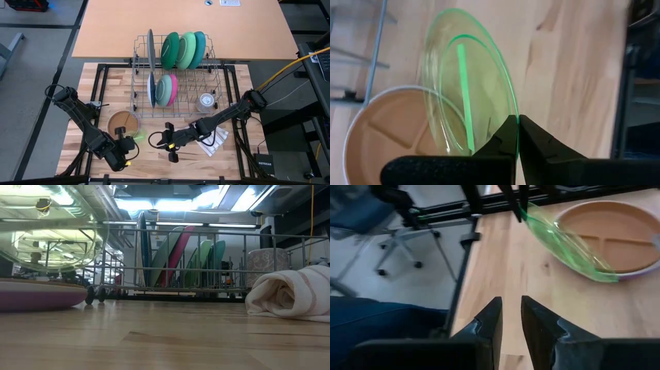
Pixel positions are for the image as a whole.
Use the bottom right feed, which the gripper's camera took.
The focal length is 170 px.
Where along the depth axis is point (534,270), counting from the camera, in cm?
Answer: Around 34.9 cm
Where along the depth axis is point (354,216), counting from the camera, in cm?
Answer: Around 115.8 cm
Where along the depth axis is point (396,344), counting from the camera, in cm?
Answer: Around 3.4 cm
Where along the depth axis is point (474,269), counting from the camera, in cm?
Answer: Around 39.3 cm
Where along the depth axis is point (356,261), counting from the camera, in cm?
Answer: Around 190.2 cm
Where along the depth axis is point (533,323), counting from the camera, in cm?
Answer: Around 8.2 cm
